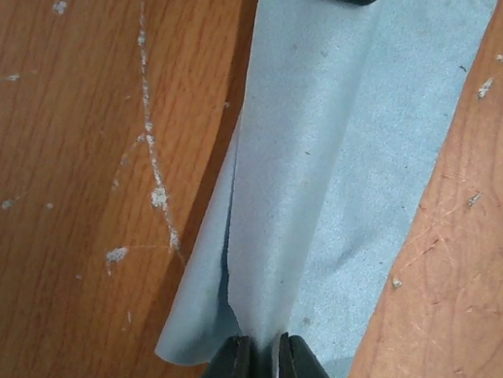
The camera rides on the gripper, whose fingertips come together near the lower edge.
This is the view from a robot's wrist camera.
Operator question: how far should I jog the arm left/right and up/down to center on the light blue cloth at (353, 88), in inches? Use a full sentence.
Pointing the fingers straight at the light blue cloth calls for a shift of 1.0 inches right and 2.4 inches up.

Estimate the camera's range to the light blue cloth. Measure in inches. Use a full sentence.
The light blue cloth is at a depth of 4.3 inches.

